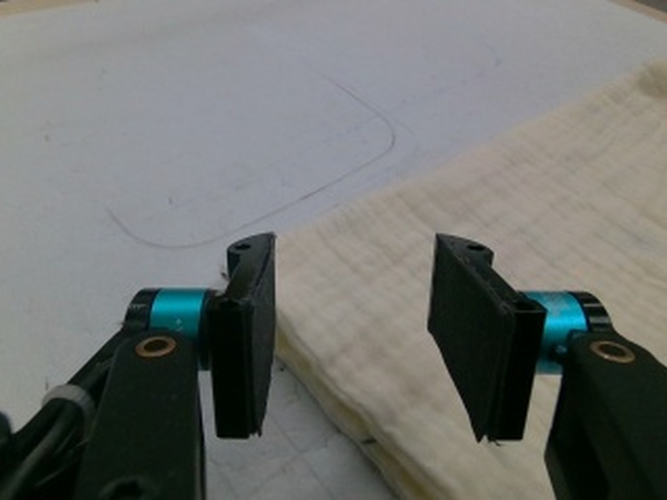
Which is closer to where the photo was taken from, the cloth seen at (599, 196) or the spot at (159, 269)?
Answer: the spot at (159, 269)
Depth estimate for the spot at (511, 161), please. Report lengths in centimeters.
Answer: approximately 23.4 cm
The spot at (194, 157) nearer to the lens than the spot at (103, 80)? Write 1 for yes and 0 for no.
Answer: 1
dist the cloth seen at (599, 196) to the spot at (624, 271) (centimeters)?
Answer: approximately 4.7 cm
